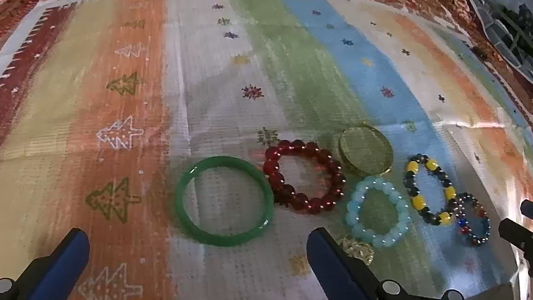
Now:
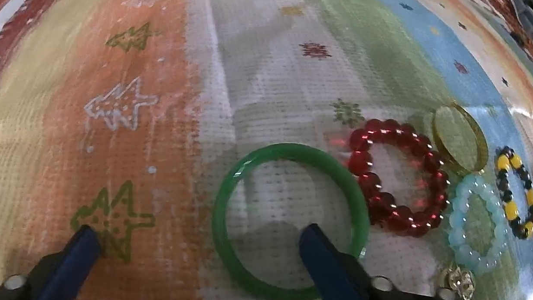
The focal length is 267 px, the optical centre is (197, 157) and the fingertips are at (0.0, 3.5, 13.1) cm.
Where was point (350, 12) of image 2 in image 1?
[289, 56]
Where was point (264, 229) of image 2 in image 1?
[207, 204]
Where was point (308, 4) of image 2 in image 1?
[255, 52]
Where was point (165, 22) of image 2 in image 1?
[148, 72]
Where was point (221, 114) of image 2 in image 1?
[183, 140]
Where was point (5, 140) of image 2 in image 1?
[36, 152]
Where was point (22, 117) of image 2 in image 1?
[49, 137]
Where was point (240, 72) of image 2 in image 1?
[197, 112]
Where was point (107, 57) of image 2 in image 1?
[108, 98]
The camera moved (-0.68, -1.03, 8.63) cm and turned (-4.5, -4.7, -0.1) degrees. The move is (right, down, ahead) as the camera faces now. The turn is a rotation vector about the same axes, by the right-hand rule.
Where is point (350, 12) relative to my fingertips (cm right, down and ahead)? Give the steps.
In image 1: (289, 56)
Lens distortion: too large to triangulate
Depth by eye ≈ 20.4 cm
Right of the camera ≈ 15.1 cm
Down from the camera ≈ -14.3 cm
From the fingertips = (right, down, depth) − fingertips = (15.1, -14.3, 20.4) − (0.0, 3.5, 13.1) = (15.1, -17.8, 7.3) cm
Is that point where the fingertips would close? no
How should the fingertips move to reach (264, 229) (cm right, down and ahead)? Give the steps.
In image 1: (207, 204)
Lens distortion: small
Corrected for the turn = (207, 204) rotated by (4.5, 4.7, 0.1) degrees = (229, 183)
Disparity in y = 183 − 229 = -46 px
Pixels from centre = 183 − 157 = 26 px
Depth = (focal length × move down − pixels from centre × move ahead) / disparity = (267 × (-1.03) − 26 × 8.63) / (-46) = (-275.01 − 224.38) / (-46) = -499.39 / (-46) = 10.9 cm
Right of the camera ≈ 2.8 cm
Down from the camera ≈ 3.1 cm
From the fingertips = (right, down, depth) − fingertips = (2.8, 3.1, 10.9) − (0.0, 3.5, 13.1) = (2.8, -0.4, -2.2) cm
Is that point where the fingertips would close? maybe
